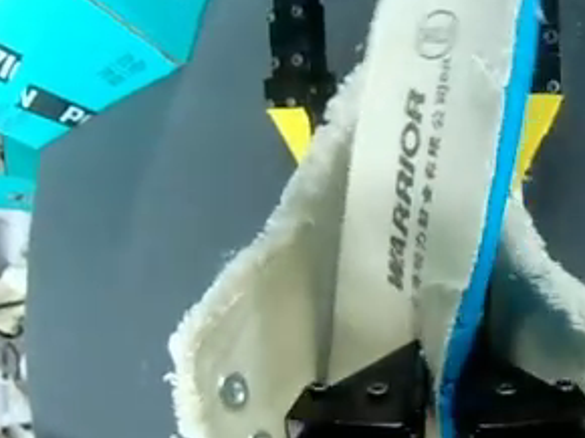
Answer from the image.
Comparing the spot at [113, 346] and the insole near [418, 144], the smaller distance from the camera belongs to the insole near [418, 144].
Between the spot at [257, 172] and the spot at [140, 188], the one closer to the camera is the spot at [257, 172].
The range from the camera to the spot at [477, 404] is 0.08 meters.
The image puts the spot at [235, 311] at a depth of 0.11 meters.
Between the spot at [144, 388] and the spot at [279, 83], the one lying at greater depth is the spot at [144, 388].
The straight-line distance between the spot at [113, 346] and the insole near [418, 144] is 0.26 meters.
